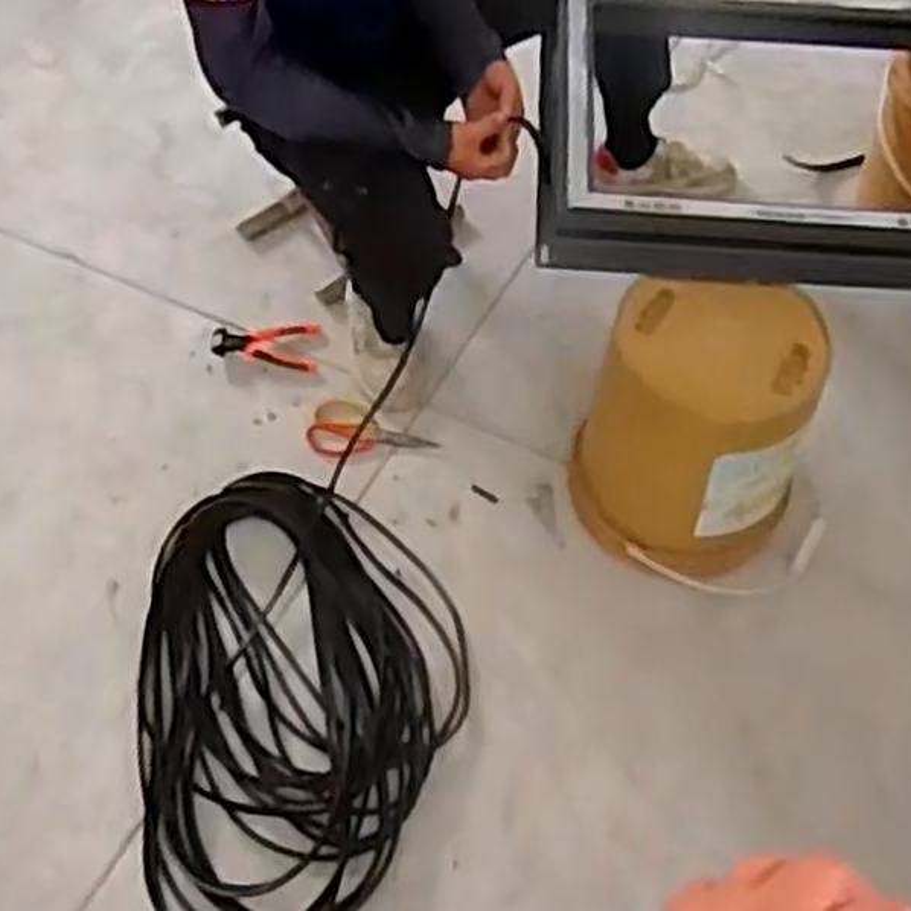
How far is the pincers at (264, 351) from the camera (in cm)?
189.3
